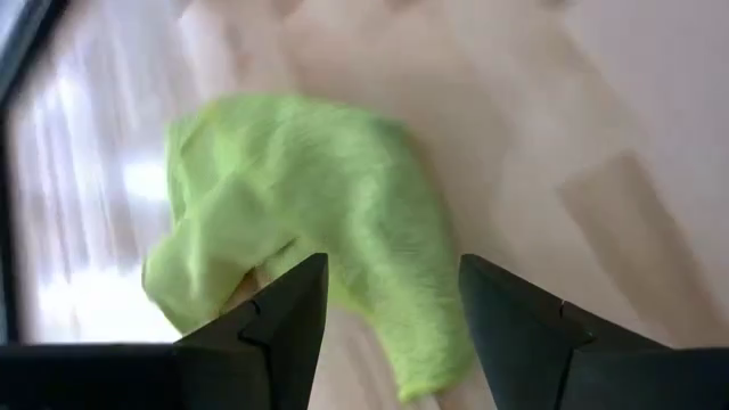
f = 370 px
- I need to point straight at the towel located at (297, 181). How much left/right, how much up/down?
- Left by 4.6 cm and up by 0.3 cm
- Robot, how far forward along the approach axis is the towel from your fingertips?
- 8.9 cm
